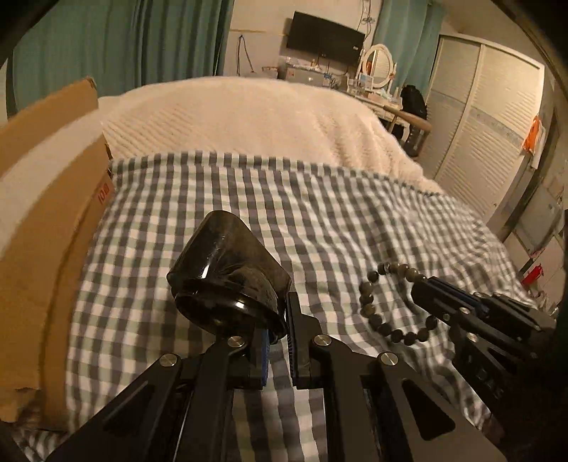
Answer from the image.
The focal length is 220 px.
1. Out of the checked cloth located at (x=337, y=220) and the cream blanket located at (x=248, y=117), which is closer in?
The checked cloth.
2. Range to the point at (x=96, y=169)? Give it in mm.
155 millimetres.
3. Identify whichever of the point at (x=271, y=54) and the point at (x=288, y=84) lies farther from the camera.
The point at (x=271, y=54).
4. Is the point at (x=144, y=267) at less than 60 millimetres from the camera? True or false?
False.
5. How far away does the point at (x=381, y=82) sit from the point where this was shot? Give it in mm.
1681 millimetres.
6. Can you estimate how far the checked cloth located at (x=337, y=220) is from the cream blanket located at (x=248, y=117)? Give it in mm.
233 millimetres.
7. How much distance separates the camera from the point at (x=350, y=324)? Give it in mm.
163 millimetres.
